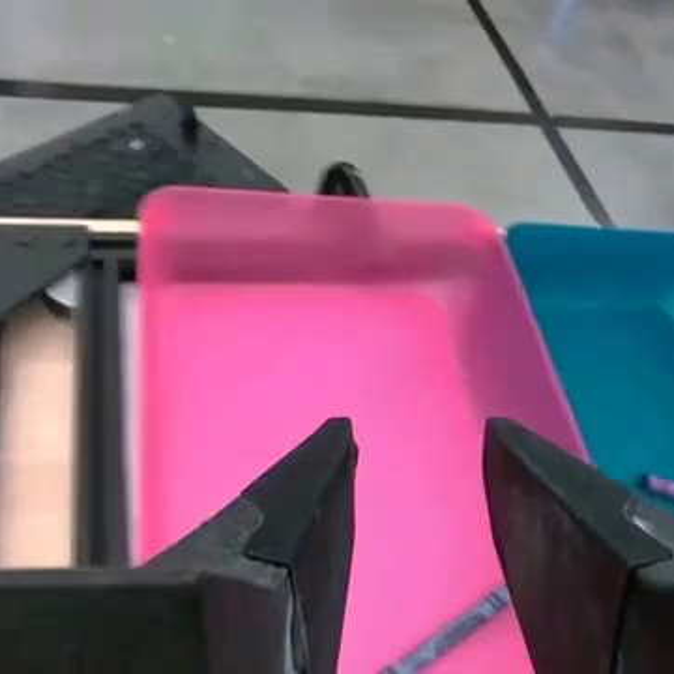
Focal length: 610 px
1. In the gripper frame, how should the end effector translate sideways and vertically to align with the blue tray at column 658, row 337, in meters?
Right by 0.196 meters; down by 0.084 meters
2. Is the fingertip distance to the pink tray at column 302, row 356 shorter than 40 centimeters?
Yes
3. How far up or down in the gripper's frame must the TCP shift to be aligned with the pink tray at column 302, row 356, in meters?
Down by 0.063 meters
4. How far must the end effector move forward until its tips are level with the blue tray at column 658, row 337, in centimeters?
30.3 centimeters
